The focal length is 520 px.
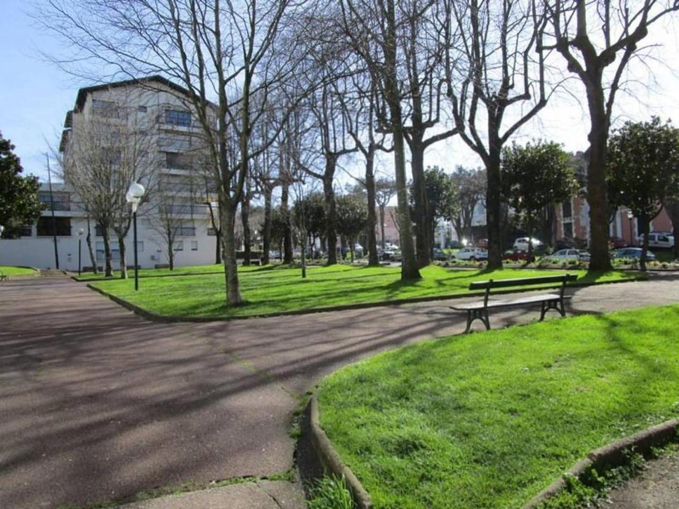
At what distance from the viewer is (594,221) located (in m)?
19.5

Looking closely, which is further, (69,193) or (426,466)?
(69,193)

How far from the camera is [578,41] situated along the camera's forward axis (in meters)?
18.8

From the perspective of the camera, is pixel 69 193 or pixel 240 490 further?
pixel 69 193

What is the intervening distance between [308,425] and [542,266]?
25.5 metres

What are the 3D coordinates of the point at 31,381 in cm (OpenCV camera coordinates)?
(-377, 155, 634)

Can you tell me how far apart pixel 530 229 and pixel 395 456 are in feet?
107

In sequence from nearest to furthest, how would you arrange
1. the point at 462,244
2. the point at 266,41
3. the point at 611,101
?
the point at 266,41 < the point at 611,101 < the point at 462,244

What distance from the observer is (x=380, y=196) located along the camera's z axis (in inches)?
2598

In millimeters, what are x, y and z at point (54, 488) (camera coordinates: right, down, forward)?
(-1918, 1576, 3479)

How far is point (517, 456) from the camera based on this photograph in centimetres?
340

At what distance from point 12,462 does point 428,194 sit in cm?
4315

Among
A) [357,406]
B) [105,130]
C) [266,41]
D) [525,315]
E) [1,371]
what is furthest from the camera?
[105,130]

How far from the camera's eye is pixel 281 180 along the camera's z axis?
27.6m

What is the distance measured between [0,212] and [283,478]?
38.0 m

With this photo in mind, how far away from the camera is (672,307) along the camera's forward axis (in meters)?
8.46

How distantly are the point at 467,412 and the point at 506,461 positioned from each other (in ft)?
2.69

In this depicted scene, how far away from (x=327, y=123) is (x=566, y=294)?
1924 centimetres

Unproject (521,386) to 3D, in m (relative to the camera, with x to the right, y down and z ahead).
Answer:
(1.63, 1.18, 4.64)

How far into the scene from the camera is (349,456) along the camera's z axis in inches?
141

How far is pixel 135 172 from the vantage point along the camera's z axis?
32000mm

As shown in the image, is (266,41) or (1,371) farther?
(266,41)

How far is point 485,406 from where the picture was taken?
4242mm
